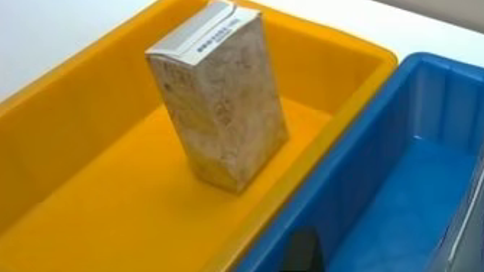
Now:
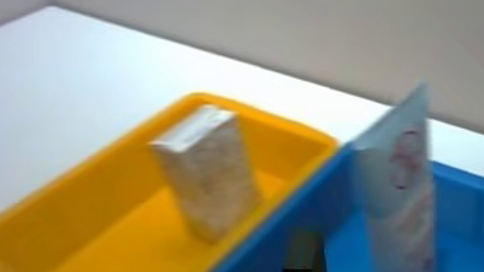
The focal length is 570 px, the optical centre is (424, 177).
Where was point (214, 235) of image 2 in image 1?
[233, 180]
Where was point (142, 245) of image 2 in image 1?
[130, 195]
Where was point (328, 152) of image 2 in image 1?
[385, 73]
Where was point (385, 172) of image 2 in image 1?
out of view
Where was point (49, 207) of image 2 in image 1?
out of view
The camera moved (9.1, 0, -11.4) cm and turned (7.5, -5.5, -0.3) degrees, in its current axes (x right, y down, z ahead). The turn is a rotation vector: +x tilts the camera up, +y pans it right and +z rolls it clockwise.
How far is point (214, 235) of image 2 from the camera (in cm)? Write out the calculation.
Match in image 1: (233, 180)
Lens distortion: small
Without the rotation = (233, 180) rotated by (-7.5, 5.5, 0.3) degrees = (291, 253)
Parallax in x = 291 − 214 = 77 px
Pixels from centre = 291 − 424 = -133 px
Depth = (focal length × move right − pixels from centre × move ahead) ÷ parallax = (570 × 9.1 − (-133) × (-11.4)) ÷ 77 = (5187 − 1516.2) ÷ 77 = 3670.8 ÷ 77 = 47.7 cm
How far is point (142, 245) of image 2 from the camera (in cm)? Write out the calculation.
Match in image 1: (130, 195)
Lens distortion: small
Without the rotation = (130, 195) rotated by (-7.5, 5.5, 0.3) degrees = (193, 267)
Parallax in x = 193 − 142 = 51 px
Pixels from centre = 193 − 424 = -231 px
Depth = (focal length × move right − pixels from centre × move ahead) ÷ parallax = (570 × 9.1 − (-231) × (-11.4)) ÷ 51 = (5187 − 2633.4) ÷ 51 = 2553.6 ÷ 51 = 50.1 cm
